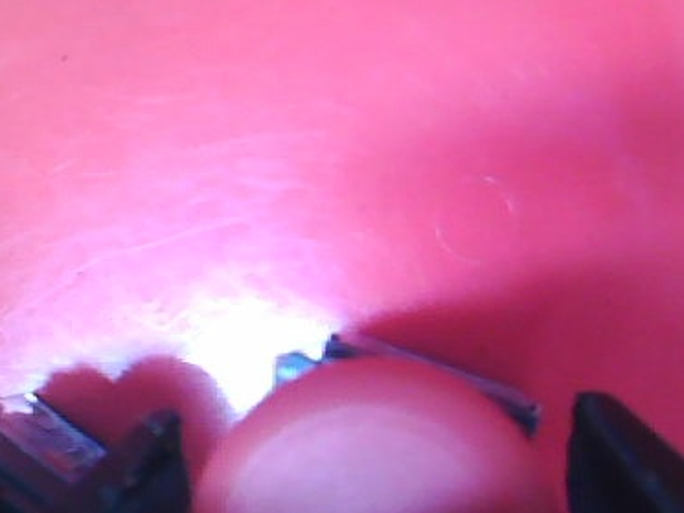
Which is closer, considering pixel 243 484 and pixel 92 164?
pixel 243 484

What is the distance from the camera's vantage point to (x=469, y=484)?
89mm

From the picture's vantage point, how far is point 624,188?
165 mm

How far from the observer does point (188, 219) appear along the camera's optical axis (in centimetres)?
17.2

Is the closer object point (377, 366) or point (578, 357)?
point (377, 366)

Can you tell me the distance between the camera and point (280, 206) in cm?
17.1

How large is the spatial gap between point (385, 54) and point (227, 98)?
0.03m

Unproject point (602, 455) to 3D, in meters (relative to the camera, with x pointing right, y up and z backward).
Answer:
(0.028, -0.022, -0.099)

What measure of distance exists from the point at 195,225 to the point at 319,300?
27 mm

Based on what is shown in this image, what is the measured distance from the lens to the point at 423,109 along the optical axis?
169 mm

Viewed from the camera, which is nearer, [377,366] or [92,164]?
[377,366]

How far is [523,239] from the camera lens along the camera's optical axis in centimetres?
16.6

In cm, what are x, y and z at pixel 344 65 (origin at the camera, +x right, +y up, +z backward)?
(0.1, 3.6, -17.1)

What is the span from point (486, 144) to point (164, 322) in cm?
6.9

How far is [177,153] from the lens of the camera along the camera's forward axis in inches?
6.81

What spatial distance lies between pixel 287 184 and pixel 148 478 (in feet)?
0.27

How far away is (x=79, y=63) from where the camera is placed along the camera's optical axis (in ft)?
0.58

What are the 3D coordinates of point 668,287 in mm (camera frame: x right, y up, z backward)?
(59, -6, -164)

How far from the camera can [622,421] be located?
10.4cm

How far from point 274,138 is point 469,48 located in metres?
0.04

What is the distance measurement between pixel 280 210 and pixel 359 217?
1.5 centimetres
